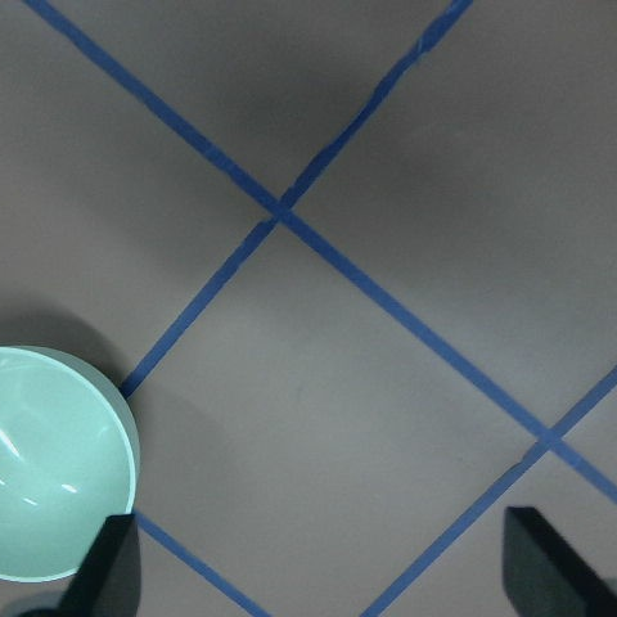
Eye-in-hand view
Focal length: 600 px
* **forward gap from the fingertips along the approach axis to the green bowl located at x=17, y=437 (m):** 0.239
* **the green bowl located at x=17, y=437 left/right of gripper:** left
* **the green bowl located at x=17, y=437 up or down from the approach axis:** down
